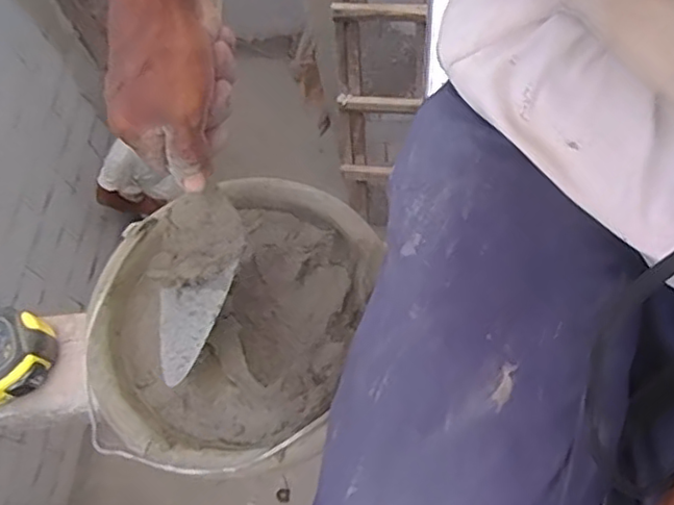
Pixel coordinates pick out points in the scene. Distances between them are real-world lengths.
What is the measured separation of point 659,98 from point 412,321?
7.13 inches

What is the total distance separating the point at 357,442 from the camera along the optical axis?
320 mm

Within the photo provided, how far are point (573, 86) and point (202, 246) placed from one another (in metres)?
0.288

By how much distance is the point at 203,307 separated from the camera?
0.508 metres

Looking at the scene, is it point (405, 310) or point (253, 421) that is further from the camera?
point (253, 421)

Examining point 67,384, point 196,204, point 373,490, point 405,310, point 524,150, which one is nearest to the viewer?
point 373,490

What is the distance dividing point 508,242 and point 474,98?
0.328ft

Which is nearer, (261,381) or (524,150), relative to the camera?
(524,150)

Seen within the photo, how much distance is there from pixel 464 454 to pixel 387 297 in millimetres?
103

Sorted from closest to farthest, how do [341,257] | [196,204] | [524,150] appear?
1. [524,150]
2. [196,204]
3. [341,257]

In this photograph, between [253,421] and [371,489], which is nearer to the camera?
[371,489]

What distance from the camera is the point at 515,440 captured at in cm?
29.7

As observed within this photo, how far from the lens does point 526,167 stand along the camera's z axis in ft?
1.245

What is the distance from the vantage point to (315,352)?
553 millimetres

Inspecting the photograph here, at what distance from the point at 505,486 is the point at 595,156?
0.192 meters

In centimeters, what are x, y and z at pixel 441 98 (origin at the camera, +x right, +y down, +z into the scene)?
(7.1, -10.4, 44.0)

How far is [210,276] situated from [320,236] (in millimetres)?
112

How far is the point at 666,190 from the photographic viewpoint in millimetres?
339

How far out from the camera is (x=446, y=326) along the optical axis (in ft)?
1.074

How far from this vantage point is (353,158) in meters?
2.927

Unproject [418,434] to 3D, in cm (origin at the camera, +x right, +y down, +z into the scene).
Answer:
(3.8, 8.6, 30.2)

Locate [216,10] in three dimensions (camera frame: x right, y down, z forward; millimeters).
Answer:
(-80, -164, 464)

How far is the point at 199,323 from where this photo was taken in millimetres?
509
